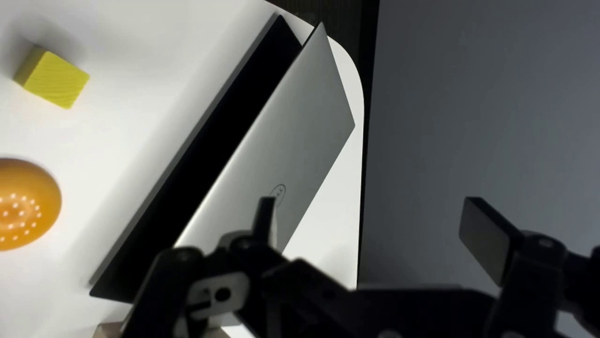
Q: How far does the spot at x=12, y=268 lie from the point of view of this shot?
(A) 27.5 centimetres (B) 14.2 centimetres
A: A
Q: Does the camera see the spot at x=342, y=295 at a greater distance than the spot at x=85, y=217?
(A) No (B) Yes
A: A
Q: How far is the spot at x=73, y=96 away from the spot at x=85, y=217?
(A) 44.1 centimetres (B) 11.4 centimetres (C) 22.4 centimetres (D) 86.7 centimetres
A: B
